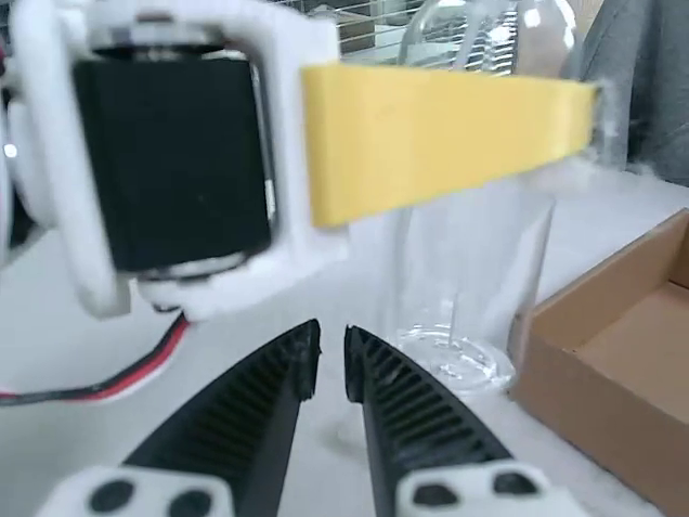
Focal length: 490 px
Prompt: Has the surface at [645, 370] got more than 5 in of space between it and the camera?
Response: yes

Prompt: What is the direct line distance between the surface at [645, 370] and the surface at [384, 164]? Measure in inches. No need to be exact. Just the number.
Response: 10

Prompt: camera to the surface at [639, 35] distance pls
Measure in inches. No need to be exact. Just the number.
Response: 17

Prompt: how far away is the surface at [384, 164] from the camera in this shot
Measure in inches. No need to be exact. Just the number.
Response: 3

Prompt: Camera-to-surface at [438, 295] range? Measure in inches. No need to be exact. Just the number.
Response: 12

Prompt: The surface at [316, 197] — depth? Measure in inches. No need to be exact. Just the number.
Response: 3

